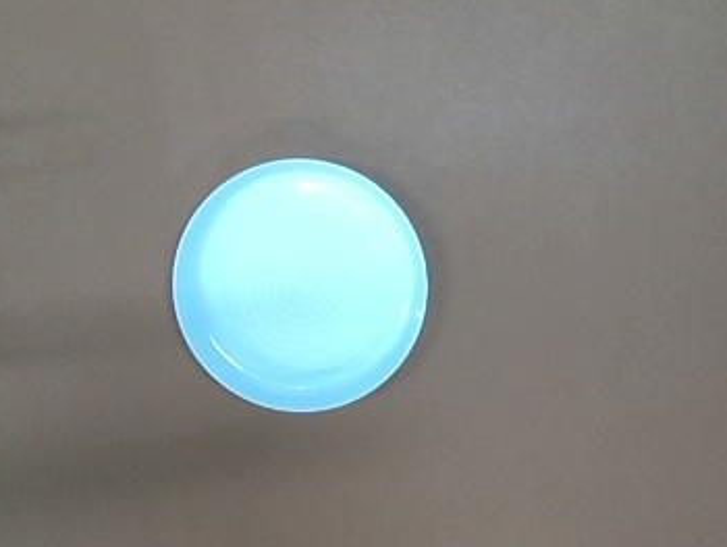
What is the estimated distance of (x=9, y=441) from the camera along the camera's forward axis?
2.002 feet

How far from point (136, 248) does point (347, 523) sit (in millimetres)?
266

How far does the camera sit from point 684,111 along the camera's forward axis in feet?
1.936

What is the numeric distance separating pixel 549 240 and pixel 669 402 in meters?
0.161

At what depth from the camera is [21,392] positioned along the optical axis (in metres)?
0.606

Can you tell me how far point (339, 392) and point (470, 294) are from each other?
122mm

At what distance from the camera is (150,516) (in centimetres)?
61.9

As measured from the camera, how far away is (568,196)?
596 mm

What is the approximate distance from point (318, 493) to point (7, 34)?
400 millimetres

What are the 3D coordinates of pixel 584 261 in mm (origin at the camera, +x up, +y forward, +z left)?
(9, 602, -166)

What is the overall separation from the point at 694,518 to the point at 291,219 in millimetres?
399

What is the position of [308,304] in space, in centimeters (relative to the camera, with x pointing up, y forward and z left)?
(-2.4, 60.1, 4.0)

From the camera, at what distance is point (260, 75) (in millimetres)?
584

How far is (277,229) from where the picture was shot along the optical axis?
1.950 feet

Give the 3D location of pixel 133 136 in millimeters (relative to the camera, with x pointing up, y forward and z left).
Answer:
(96, 587, 163)

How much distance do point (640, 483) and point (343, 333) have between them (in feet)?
0.872

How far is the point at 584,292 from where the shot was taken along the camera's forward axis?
0.604 m

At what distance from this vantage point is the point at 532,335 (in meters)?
0.608
